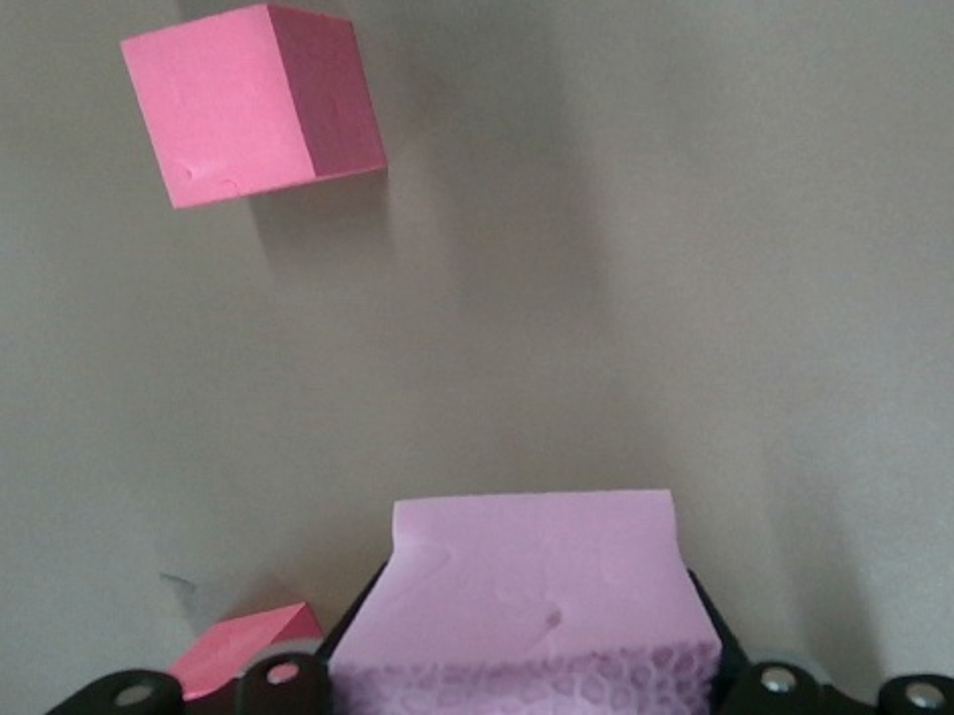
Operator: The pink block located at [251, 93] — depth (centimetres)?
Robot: 26.6 centimetres
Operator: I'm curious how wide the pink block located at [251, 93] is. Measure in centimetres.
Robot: 8.0 centimetres
